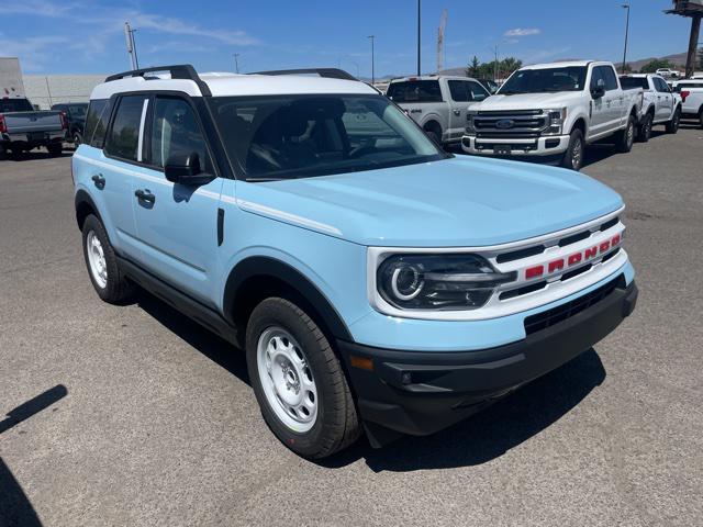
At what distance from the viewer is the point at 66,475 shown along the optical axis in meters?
2.94

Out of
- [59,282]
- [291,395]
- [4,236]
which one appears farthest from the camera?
[4,236]

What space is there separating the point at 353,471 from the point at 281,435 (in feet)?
1.41

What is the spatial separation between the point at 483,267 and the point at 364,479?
1.22 meters

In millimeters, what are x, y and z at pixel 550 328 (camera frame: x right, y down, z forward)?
(894, 293, 2611)

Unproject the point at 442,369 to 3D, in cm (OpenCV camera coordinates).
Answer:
(36, 42, 233)

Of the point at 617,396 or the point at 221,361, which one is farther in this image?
the point at 221,361

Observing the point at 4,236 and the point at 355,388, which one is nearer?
the point at 355,388

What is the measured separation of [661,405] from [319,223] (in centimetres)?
229

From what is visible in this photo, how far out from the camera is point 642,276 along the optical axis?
5555 millimetres

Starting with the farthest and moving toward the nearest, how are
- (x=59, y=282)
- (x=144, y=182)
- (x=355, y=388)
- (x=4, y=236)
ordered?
1. (x=4, y=236)
2. (x=59, y=282)
3. (x=144, y=182)
4. (x=355, y=388)

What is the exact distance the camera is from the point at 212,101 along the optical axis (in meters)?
3.48

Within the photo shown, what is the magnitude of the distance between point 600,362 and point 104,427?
10.3ft

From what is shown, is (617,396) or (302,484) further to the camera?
(617,396)

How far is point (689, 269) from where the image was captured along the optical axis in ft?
18.8

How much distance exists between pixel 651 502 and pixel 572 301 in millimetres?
943

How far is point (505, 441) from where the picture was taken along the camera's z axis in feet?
10.1

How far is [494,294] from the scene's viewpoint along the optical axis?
96.5 inches

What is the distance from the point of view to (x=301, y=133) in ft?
11.9

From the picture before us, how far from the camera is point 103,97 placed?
16.5 ft

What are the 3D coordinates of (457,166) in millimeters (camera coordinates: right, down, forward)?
(683, -627, 3752)

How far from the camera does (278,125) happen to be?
354cm

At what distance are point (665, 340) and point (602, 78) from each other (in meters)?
9.92
